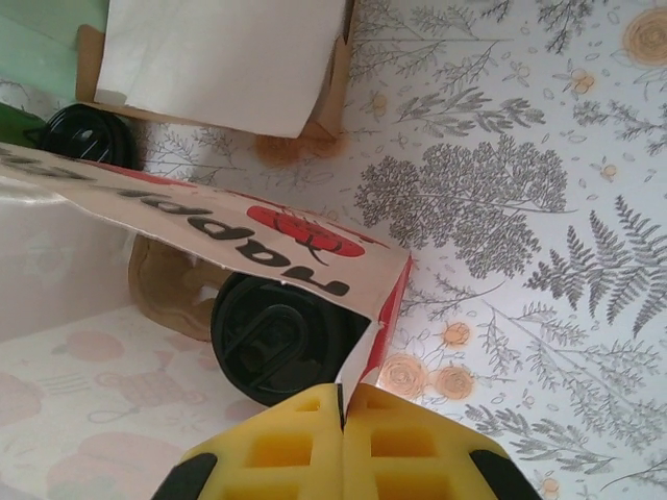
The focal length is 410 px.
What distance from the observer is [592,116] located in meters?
0.289

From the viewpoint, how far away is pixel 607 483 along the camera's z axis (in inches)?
11.83

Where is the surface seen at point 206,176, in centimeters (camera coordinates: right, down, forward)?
(-11.6, -6.5, 36.2)

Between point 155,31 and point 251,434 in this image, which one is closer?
point 251,434

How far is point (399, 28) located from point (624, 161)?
0.193 meters

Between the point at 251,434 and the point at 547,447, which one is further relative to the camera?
the point at 547,447

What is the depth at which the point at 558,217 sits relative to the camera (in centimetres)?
29.8

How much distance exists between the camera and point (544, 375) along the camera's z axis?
1.006 feet

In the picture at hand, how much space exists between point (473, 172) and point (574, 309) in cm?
12.7

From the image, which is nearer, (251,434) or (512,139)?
(251,434)

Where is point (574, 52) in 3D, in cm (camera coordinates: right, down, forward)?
(17.1, -14.2, 28.9)

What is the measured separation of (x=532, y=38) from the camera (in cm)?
29.5

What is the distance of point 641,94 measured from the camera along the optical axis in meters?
0.281

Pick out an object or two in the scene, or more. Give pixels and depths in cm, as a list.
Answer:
- coffee (276, 338): 22.2 cm

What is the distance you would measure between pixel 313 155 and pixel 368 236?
3.25 inches

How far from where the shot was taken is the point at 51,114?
1.296ft

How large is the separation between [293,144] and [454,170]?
134 millimetres

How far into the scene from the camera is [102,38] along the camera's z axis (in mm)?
334
